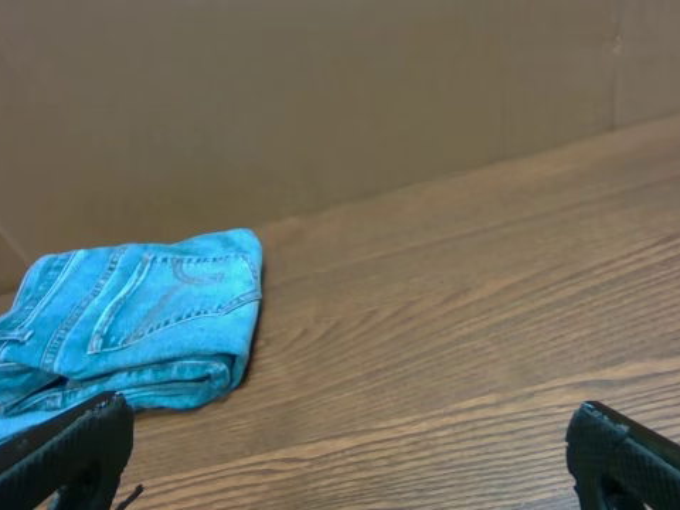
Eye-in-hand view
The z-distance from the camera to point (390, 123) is 0.571 m.
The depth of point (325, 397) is 0.333 m.
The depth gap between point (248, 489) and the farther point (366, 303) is 0.132 m.
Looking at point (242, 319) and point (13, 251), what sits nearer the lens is point (242, 319).
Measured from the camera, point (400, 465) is 0.270 m away.
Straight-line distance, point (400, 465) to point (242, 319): 0.180 m.
